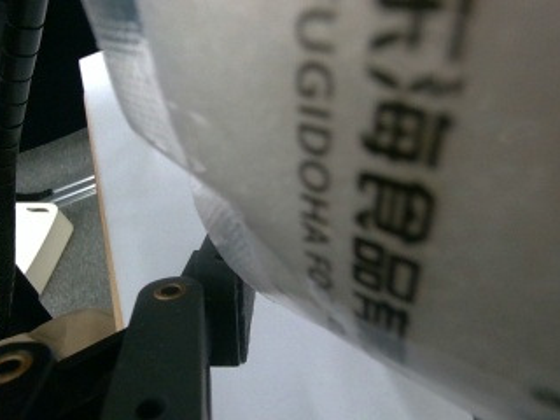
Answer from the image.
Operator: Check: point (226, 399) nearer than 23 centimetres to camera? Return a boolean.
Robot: True
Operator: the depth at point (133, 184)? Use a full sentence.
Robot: The estimated depth of point (133, 184) from the camera is 23.7 centimetres.
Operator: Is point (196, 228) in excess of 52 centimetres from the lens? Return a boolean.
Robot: False
